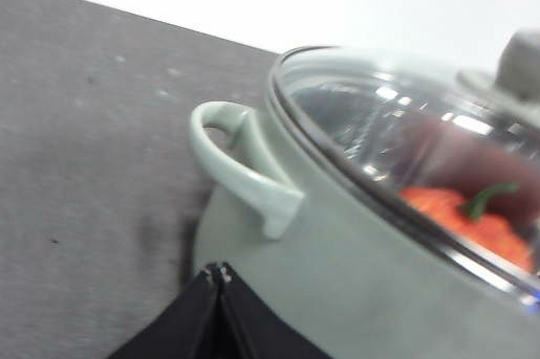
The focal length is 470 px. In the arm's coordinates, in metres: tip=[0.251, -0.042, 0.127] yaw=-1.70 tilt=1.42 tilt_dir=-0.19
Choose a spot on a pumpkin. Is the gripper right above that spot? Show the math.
Pumpkin: pixel (460, 219)
Going straight down, the gripper lands: below the picture
Gap right in the picture ≈ 0.165 m
Gap up in the picture ≈ 0.139 m
Picture right, in the arm's axes = (cos(yaw), sin(yaw)) = (cos(-1.70), sin(-1.70)) = (-0.129, -0.992)
Picture up, in the arm's axes = (-sin(yaw), cos(yaw)) = (0.992, -0.129)
Move = gap right × picture right + gap up × picture up = 0.165 × (-0.129, -0.992) + 0.139 × (0.992, -0.129) = (0.117, -0.182) m
New position = tip + move = (0.251, -0.042) + (0.117, -0.182) = (0.368, -0.224) m
Length of the move = √(0.117² + (-0.182)²) = 0.216 m
Lined up (within 0.02 m)? 0.216 ≥ 0.02, so no
